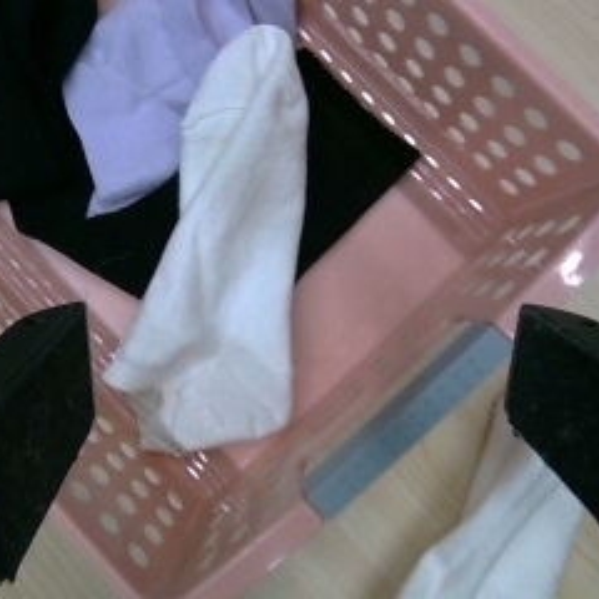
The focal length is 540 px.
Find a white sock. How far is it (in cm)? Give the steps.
Pixel: (200, 368)
Opposite edges: (194, 449), (219, 53)
Apparent span = √((219 - 194)² + (449 - 53)²) = 397 px
Actual span ≈ 16.7 cm
Depth = focal length · actual span / apparent span = 540 · 16.7 / 397 = 22.7 cm
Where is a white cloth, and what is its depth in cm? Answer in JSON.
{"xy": [497, 560], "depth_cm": 22.6}
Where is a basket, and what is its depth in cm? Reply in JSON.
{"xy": [510, 210], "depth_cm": 23.2}
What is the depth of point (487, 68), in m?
0.176
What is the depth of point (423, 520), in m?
0.249
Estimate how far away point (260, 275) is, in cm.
23.0
